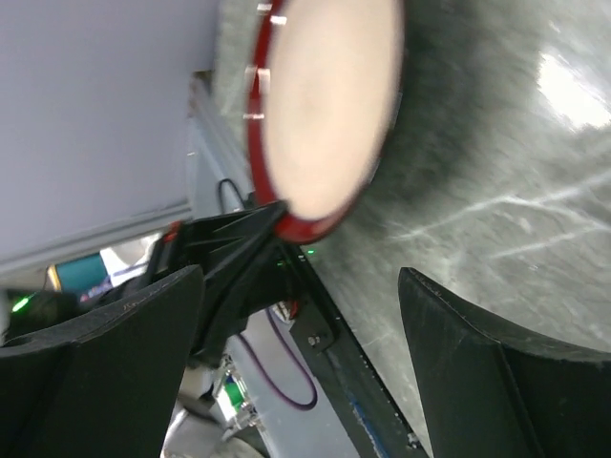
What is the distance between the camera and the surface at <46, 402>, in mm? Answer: 62 millimeters.
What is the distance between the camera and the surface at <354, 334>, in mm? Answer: 369 millimeters.
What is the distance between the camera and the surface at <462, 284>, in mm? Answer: 240 millimeters.
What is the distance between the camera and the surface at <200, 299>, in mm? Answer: 144 millimeters.
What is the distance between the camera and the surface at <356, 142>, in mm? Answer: 212 millimeters.
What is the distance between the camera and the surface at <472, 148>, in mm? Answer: 206 millimeters.
